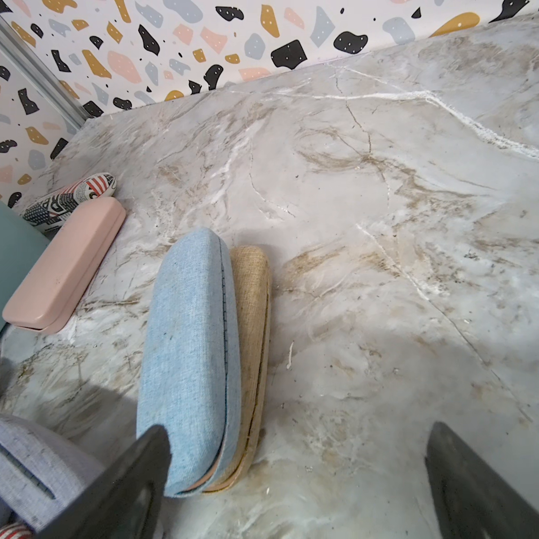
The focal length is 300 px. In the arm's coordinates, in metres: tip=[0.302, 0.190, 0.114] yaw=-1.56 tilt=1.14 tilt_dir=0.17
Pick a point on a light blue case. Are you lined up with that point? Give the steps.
Light blue case: at (191, 355)
Where the gripper would land if lowered vertically: (358, 473)
Offset right in the picture ≈ -0.072 m
Offset up in the picture ≈ 0.047 m
Picture right, in the arm's axes = (cos(yaw), sin(yaw)) = (cos(-1.56), sin(-1.56)) = (0.011, -1.000)
Picture up, in the arm's axes = (-sin(yaw), cos(yaw)) = (1.000, 0.011)
Move = offset right · picture right + offset up · picture up = -0.072 · (0.011, -1.000) + 0.047 · (1.000, 0.011) = (0.046, 0.073) m
New position = tip + move = (0.302, 0.190) + (0.046, 0.073) = (0.348, 0.263) m
Distance to move = √(0.046² + 0.073²) = 0.086 m
Lined up (within 0.02 m)? 0.086 ≥ 0.02, so no
